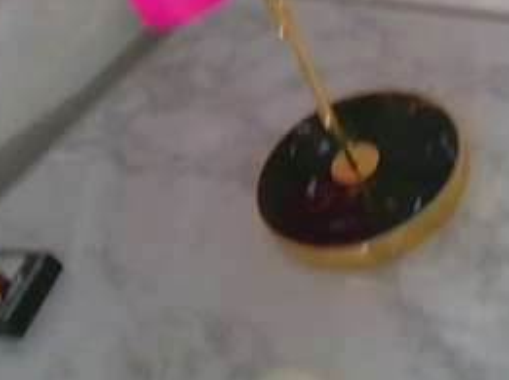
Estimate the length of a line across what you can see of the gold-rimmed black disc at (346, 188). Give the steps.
Real size ~ 14.6 cm
Opposite edges: (269, 227), (459, 132)
Apparent size = sqrt((459 - 269)**2 + (227 - 132)**2) = 212 px
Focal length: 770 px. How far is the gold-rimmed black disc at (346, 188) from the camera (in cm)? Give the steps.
Depth = focal length * real size / apparent size = 770 * 14.6 / 212 = 53.0 cm
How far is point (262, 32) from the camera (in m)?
0.754
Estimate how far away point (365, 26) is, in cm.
69.9
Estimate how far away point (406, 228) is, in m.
0.488
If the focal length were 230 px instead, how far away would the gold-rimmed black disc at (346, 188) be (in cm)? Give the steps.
Depth = focal length * real size / apparent size = 230 * 14.6 / 212 = 15.8 cm
